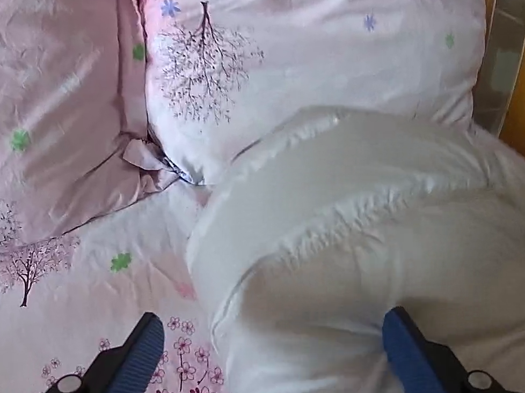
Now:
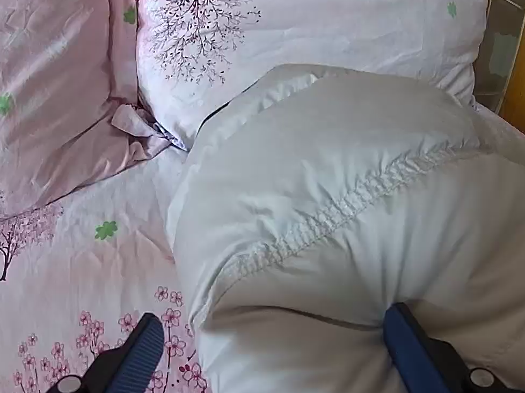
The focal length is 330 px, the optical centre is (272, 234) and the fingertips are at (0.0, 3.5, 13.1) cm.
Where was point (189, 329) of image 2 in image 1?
[198, 356]
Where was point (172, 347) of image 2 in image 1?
[183, 372]
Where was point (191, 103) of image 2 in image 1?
[198, 139]
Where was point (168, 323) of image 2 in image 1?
[180, 350]
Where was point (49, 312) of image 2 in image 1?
[69, 338]
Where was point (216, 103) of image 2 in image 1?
[223, 140]
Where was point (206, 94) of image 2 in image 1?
[212, 131]
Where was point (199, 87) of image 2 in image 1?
[206, 125]
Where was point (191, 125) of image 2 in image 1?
[197, 160]
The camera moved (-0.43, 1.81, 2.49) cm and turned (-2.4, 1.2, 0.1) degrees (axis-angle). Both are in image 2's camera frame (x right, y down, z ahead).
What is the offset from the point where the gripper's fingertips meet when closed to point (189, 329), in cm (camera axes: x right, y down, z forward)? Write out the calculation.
In image 1: (198, 356)
Lens distortion: too large to triangulate
Estimated depth ≈ 20.7 cm
Right of the camera ≈ -5.5 cm
Down from the camera ≈ 6.3 cm
From the fingertips = (right, down, depth) - fingertips = (-5.5, 6.3, 20.7) - (0.0, 3.5, 13.1) = (-5.5, 2.8, 7.6) cm
Is that point where the fingertips would close? no
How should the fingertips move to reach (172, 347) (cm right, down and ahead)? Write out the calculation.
In image 1: (183, 372)
Lens distortion: too large to triangulate
Estimated depth ≈ 19.6 cm
Right of the camera ≈ -6.5 cm
Down from the camera ≈ 7.3 cm
From the fingertips = (right, down, depth) - fingertips = (-6.5, 7.3, 19.6) - (0.0, 3.5, 13.1) = (-6.5, 3.8, 6.5) cm
Is that point where the fingertips would close? no
